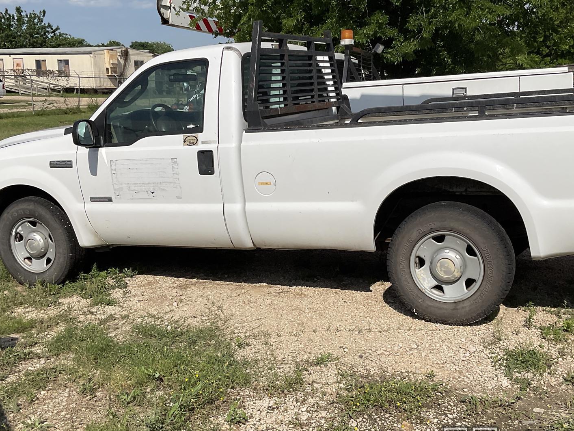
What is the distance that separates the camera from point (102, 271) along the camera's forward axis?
6.38m

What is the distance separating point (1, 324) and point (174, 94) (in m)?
2.19

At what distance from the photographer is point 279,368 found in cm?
427

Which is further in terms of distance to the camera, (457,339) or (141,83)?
(141,83)

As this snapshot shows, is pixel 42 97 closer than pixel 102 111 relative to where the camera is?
No

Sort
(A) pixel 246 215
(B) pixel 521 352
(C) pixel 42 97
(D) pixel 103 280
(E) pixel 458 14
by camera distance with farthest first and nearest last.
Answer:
(C) pixel 42 97, (E) pixel 458 14, (D) pixel 103 280, (A) pixel 246 215, (B) pixel 521 352

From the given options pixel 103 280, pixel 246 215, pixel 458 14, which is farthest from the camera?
pixel 458 14

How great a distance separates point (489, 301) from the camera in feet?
14.9

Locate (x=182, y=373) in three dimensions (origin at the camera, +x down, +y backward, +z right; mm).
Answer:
(972, -4178, -646)

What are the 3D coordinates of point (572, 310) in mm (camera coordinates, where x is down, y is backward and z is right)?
(706, -4958, 2130)

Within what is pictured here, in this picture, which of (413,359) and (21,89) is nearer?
(413,359)

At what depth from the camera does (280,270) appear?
6.26 m

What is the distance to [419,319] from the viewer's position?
4.89m

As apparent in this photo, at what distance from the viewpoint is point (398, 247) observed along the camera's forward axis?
4.74 metres

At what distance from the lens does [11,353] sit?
469cm

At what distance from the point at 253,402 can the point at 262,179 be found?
177 cm

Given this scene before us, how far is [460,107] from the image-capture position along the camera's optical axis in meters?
4.81

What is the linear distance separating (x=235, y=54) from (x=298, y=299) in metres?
2.01

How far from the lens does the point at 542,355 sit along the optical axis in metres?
4.18

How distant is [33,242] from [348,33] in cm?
484

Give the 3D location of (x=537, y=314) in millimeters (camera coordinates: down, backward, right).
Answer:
(734, -4947, 1865)

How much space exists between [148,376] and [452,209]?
229cm

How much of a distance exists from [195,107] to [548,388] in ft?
10.5
